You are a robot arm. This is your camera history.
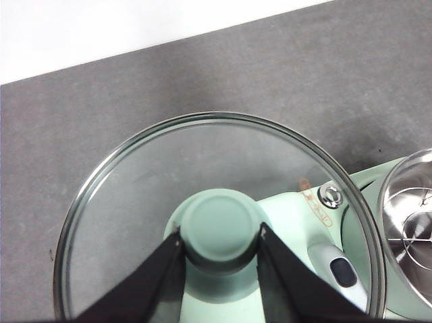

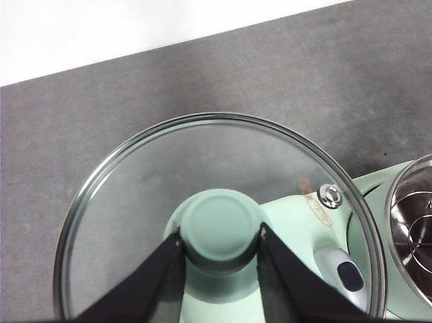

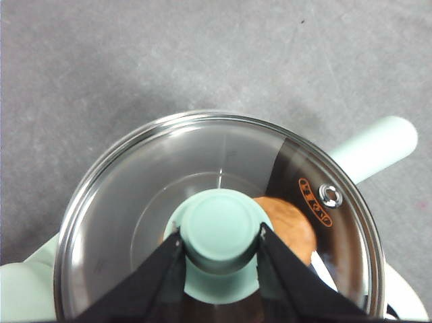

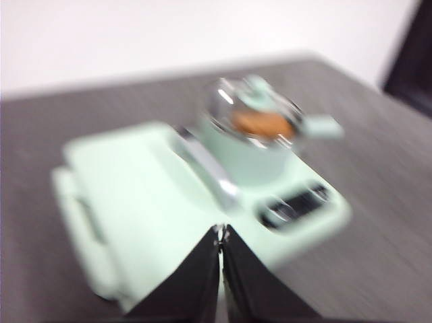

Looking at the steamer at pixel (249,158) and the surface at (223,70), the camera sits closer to the steamer at pixel (249,158).
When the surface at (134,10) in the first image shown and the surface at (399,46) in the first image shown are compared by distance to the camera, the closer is the surface at (134,10) in the first image shown.
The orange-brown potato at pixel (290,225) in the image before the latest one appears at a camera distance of seventeen centimetres.
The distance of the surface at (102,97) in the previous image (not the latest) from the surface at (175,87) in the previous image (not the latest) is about eight centimetres.
